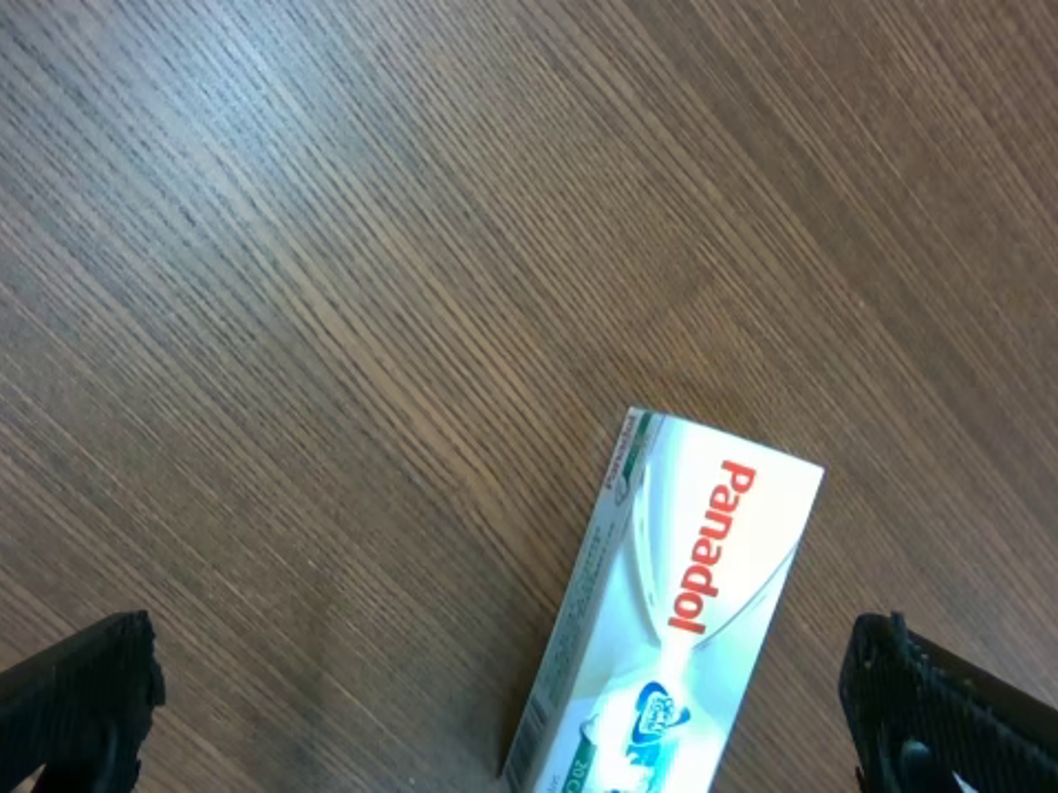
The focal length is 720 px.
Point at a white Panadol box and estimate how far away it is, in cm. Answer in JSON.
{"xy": [706, 498], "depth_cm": 19.0}
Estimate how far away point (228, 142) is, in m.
0.184
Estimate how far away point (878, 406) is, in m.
0.224
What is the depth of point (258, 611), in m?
0.195
